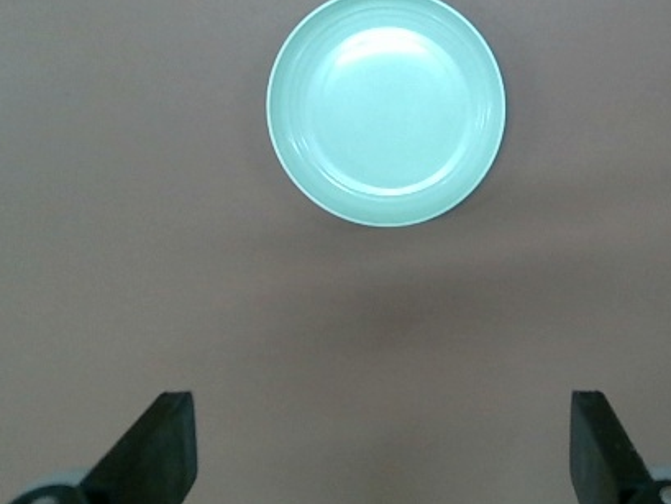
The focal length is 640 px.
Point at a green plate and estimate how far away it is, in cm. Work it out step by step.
Position in the image: (384, 91)
Edges: (268, 107), (504, 107)
Size in the image = 504 - 268 = 236 px
Actual size: about 19.6 cm
Distance from the camera = focal length * actual size / size in the image = 640 * 19.6 / 236 = 53.2 cm
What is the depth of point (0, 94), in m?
0.55
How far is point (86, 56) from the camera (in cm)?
54.4
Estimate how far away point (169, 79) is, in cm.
54.7
